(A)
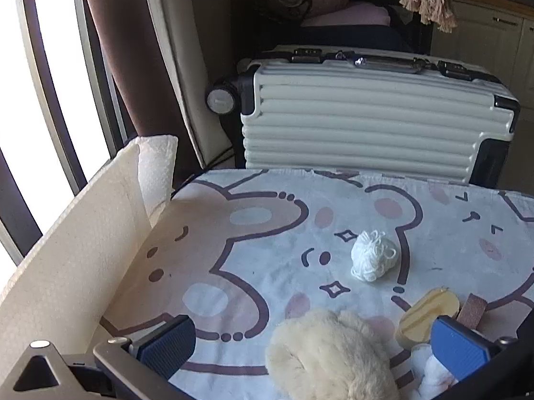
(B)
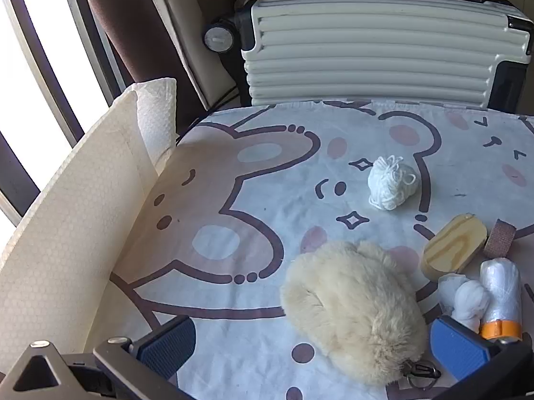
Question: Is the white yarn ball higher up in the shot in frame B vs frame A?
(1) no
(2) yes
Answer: 2

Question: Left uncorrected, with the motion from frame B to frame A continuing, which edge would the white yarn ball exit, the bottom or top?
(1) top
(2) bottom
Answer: 2

